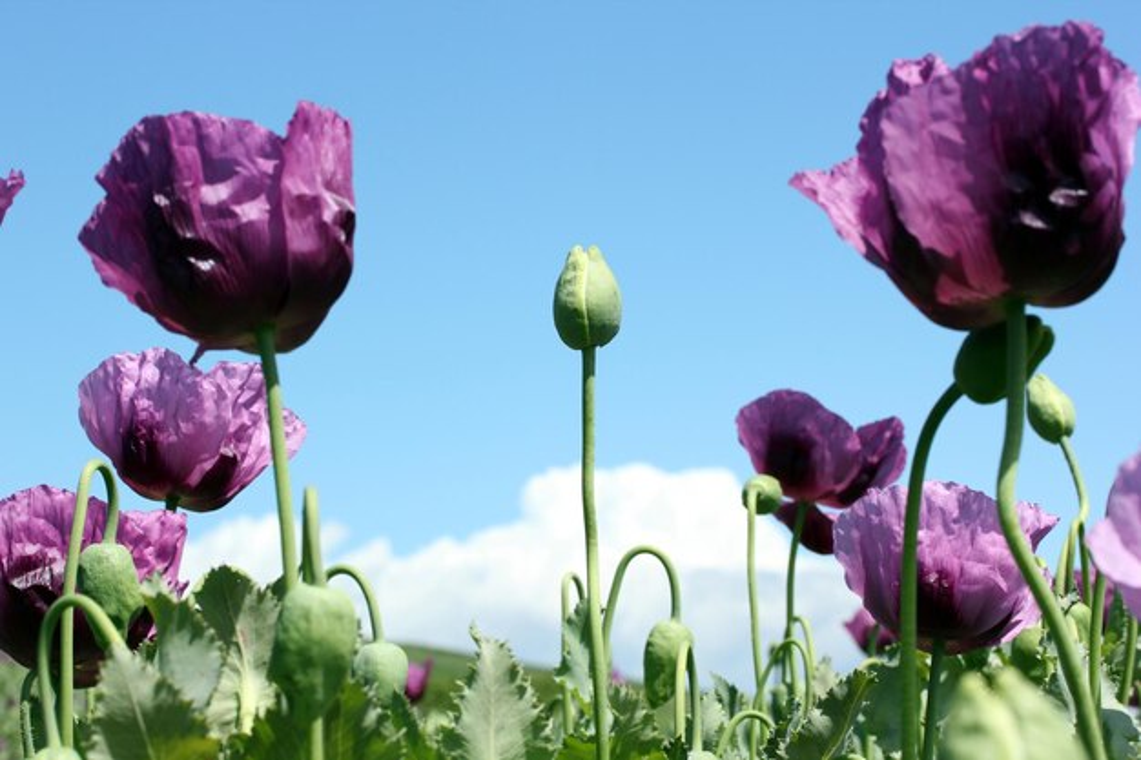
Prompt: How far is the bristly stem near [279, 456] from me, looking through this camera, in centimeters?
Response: 68.6 cm, roughly.

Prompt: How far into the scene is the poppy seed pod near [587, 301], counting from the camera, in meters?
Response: About 0.840 m from the camera.

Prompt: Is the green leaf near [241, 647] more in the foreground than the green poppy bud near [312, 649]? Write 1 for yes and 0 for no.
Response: 0

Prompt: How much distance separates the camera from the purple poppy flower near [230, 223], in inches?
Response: I'd say 28.6 in.

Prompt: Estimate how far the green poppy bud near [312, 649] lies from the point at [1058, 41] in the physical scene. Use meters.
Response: Best guess: 0.262 m.

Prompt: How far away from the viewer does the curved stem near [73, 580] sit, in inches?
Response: 32.8 in or so.

